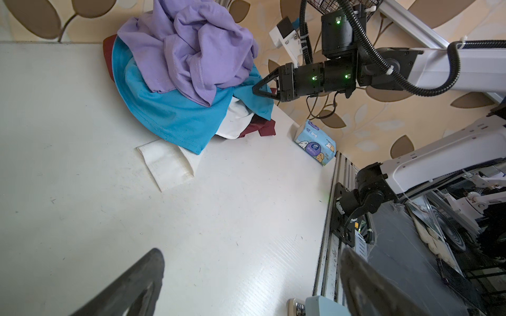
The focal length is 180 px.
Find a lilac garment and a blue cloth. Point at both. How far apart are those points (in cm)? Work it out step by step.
Lilac garment: pixel (194, 52), depth ≈ 34.9 cm
Blue cloth: pixel (183, 122), depth ≈ 34.7 cm
Difference across the image ≈ 13.2 cm
Depth difference = 34.9 − 34.7 = 0.2 cm
Straight-line distance = √(difference across the image² + depth difference²) = √(13.2² + 0.2²) = 13.2 cm
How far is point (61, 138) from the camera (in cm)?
27.4
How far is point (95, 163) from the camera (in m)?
0.275
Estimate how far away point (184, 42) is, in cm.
32.8
